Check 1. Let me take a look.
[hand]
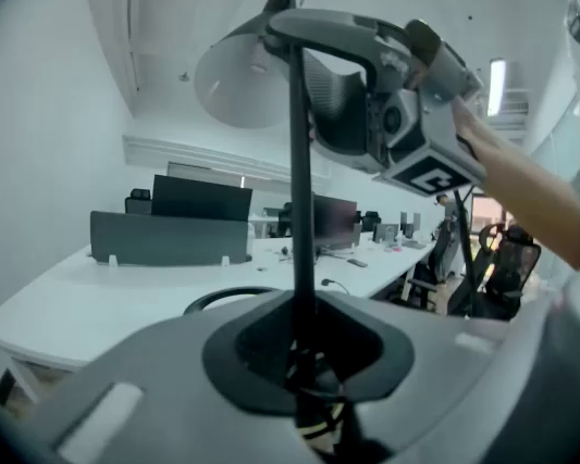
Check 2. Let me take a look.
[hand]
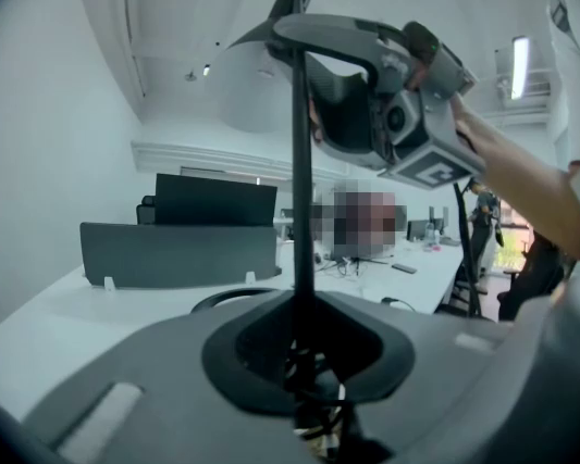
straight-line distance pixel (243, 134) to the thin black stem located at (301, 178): 390 centimeters
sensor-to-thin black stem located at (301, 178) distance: 10 centimeters
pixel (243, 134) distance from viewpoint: 320 centimeters
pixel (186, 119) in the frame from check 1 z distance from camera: 268 centimeters
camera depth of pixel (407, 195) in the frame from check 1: 353 centimeters
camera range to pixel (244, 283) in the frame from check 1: 77 centimeters
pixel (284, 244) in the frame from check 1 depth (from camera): 166 centimeters
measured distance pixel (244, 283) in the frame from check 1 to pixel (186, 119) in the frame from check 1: 379 centimeters
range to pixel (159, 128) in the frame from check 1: 244 centimeters
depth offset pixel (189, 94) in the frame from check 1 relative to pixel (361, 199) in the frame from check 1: -196 centimeters
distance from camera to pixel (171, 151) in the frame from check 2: 257 centimeters
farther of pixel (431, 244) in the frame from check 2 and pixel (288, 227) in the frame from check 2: pixel (288, 227) in the frame from check 2
